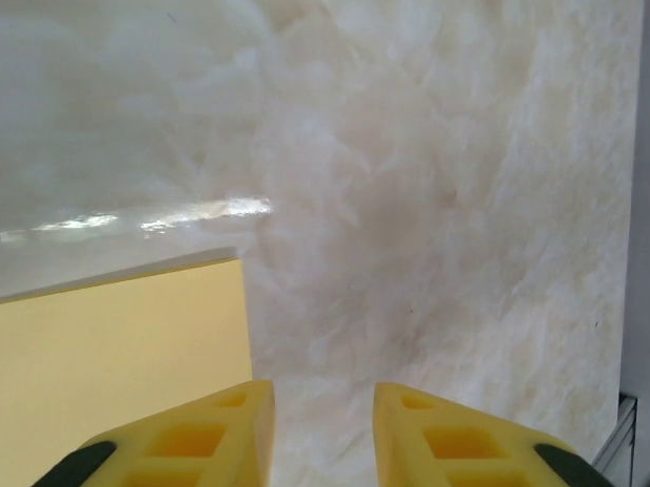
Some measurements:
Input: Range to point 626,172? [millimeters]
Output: Roughly 480 mm.
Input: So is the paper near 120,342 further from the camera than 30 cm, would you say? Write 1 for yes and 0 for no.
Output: 0
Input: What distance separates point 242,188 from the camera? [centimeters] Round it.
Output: The depth is 16 cm.
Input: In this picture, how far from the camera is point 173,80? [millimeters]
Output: That's 139 mm.
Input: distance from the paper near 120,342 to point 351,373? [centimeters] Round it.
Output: Looks like 11 cm.
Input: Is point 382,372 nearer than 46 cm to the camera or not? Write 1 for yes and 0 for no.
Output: 1
